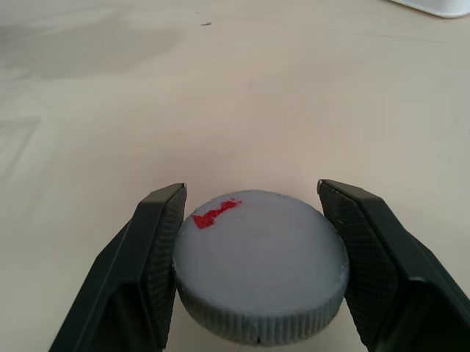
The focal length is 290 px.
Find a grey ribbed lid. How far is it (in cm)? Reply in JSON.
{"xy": [261, 273], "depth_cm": 6.8}
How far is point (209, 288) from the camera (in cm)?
6.6
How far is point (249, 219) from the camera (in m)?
0.082
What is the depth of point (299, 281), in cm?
6.6
